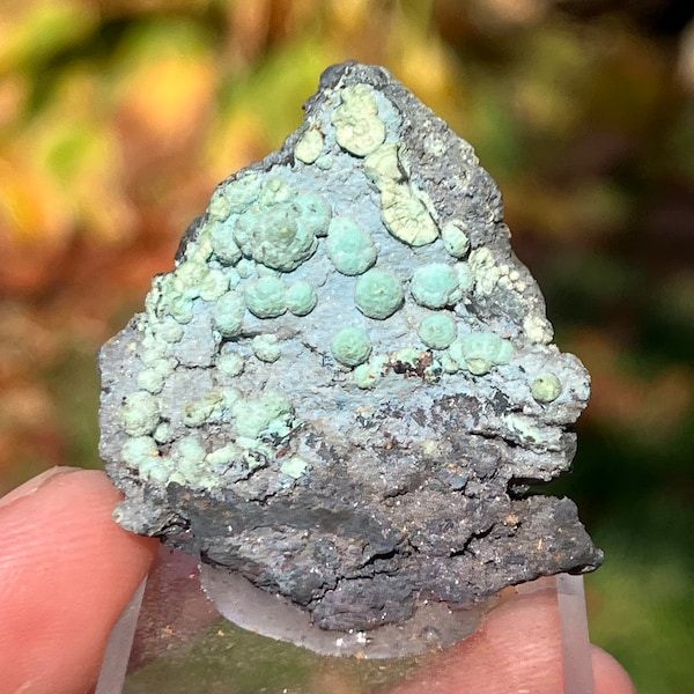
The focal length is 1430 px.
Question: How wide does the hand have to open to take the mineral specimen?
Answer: 0.031m

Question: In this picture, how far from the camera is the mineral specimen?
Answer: 0.092m

